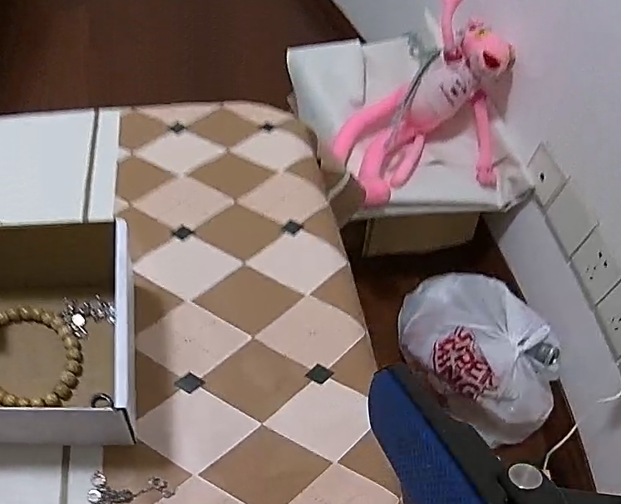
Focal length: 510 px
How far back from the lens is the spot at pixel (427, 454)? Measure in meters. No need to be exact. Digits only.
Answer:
0.09
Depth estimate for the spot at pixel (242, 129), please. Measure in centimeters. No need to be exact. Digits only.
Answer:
46
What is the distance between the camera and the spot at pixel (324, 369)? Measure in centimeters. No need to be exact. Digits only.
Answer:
34
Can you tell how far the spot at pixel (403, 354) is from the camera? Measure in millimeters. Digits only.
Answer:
823
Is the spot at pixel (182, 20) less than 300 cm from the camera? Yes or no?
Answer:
yes
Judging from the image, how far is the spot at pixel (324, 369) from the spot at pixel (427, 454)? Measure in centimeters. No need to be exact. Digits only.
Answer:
25
